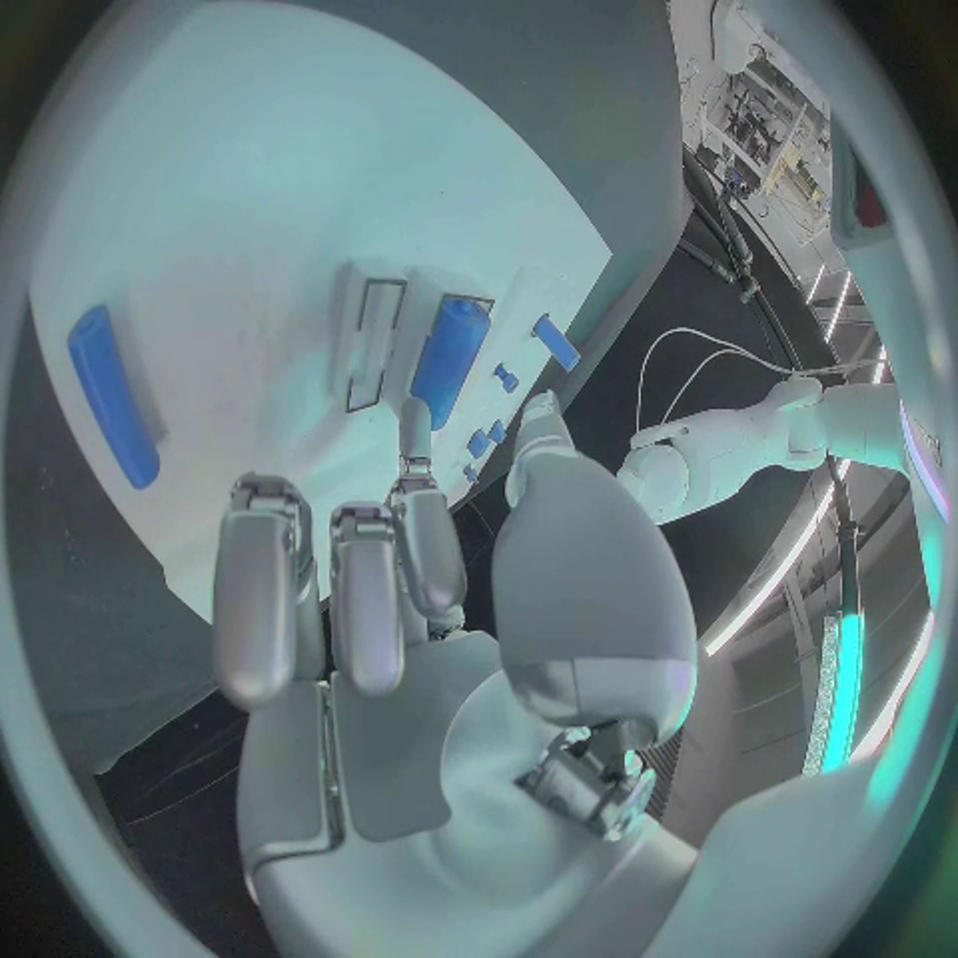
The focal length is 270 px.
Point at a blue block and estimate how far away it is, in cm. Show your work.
Location: (448, 360)
Endpoints: (424, 351), (470, 369)
Apparent size = sqrt((470 - 424)^2 + (369 - 351)^2) = 49 px
True size ≈ 2.4 cm
Depth = focal length * true size / apparent size = 270 * 2.4 / 49 = 13.2 cm
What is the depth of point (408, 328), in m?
0.111
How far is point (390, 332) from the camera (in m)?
0.107
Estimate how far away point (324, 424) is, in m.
0.129
